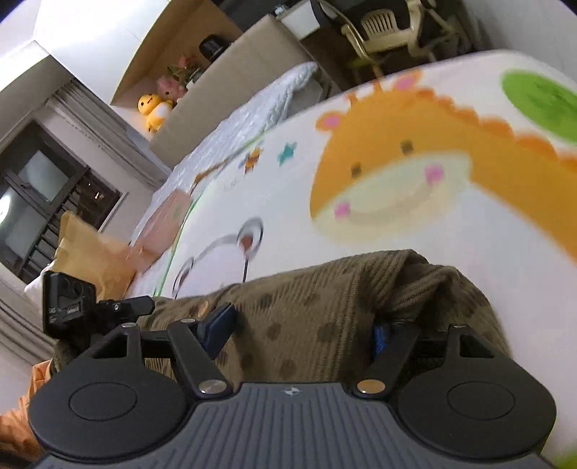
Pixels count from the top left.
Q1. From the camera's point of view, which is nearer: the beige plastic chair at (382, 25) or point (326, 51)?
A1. Going with the beige plastic chair at (382, 25).

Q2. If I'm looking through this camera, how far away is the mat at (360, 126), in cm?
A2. Somewhere near 31.7 centimetres.

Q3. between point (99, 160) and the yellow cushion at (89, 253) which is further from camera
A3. Point (99, 160) is the farther one.

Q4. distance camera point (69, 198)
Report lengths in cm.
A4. Roughly 213.5 centimetres from the viewpoint.

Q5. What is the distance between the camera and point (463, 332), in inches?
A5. It's about 3.0 inches away.

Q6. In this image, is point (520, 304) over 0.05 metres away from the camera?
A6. yes

